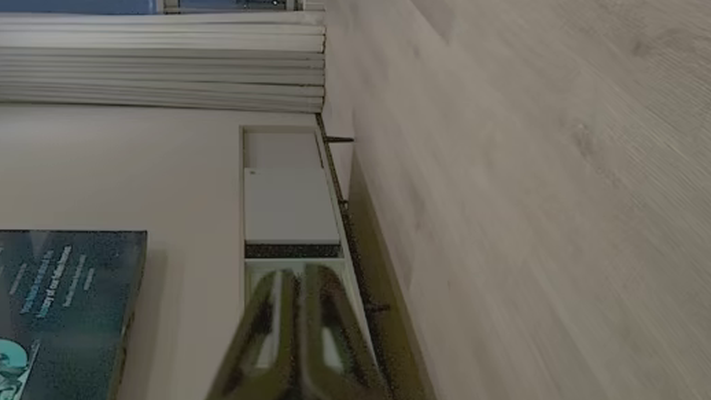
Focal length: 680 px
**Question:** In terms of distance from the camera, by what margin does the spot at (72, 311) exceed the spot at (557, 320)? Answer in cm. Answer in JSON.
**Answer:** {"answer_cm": 106}

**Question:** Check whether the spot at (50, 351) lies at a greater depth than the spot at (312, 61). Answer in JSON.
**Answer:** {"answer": false}

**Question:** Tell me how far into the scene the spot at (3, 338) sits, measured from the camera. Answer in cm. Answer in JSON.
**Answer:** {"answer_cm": 209}

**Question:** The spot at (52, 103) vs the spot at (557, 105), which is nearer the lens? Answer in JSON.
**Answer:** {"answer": "spot at (557, 105)"}

